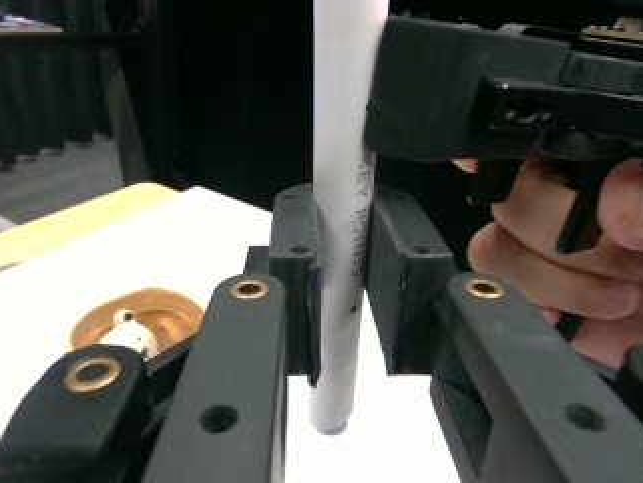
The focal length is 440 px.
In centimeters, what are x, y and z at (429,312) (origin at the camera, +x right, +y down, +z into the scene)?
(2.0, 1.3, 8.1)

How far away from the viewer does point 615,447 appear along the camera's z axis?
4.4 centimetres

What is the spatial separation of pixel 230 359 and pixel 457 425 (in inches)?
1.54

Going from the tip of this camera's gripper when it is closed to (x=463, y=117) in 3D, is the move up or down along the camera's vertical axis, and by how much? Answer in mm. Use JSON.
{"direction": "up", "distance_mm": 19}

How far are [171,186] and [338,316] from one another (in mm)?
1451

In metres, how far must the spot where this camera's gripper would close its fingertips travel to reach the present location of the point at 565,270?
0.096

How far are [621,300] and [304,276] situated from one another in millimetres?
128

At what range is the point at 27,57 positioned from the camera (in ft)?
6.573

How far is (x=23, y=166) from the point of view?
2.121 meters

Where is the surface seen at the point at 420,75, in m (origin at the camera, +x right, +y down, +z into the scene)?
(0.018, -0.029, 0.078)

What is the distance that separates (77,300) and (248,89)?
90.2 centimetres

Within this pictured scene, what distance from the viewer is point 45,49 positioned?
1099mm

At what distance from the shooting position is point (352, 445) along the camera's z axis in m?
0.277

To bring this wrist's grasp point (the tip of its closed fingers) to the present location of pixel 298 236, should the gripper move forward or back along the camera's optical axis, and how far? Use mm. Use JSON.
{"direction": "back", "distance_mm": 25}

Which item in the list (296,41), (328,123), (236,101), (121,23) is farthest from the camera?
(121,23)

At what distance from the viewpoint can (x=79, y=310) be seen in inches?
13.92

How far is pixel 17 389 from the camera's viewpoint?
281 mm

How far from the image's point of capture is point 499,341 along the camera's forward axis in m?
0.061

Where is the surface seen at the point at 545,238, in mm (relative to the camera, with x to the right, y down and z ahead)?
(75, -1, 148)

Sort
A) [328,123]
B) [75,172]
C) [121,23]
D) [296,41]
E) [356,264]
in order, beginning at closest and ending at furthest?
[328,123] < [356,264] < [296,41] < [121,23] < [75,172]

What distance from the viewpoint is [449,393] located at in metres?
0.076

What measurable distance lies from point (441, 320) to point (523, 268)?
9.8 centimetres

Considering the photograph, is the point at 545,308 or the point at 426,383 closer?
the point at 545,308

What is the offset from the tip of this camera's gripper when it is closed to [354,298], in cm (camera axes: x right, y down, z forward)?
(0.7, 1.9, 0.4)

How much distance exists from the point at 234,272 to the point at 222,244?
0.179ft

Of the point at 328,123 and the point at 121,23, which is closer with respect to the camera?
the point at 328,123

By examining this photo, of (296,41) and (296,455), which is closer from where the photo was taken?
(296,455)
